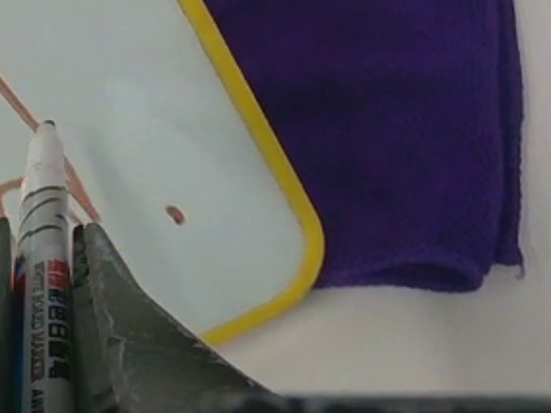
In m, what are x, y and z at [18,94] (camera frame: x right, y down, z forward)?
(-0.070, -0.031, 0.223)

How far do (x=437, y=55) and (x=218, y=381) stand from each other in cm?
23.1

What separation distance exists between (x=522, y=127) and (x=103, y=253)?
7.88 inches

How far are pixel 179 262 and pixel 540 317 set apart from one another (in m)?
0.103

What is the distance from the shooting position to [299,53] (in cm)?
31.1

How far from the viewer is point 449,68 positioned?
29.3cm

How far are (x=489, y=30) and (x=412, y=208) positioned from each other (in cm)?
6.8

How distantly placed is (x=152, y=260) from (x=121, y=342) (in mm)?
170

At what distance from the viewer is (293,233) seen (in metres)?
0.268

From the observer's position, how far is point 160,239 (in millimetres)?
256

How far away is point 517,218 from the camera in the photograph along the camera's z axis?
27.7cm

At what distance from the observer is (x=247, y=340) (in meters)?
0.287

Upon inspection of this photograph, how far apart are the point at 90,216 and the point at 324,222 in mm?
77

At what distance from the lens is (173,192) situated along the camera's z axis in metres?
0.251

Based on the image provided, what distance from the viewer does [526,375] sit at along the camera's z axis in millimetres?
263

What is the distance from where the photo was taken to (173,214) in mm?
254

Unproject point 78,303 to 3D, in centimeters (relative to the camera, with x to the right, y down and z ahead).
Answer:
(-2.6, 1.3, 11.0)

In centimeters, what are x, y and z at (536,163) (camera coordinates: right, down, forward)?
(7.7, -1.4, 28.6)
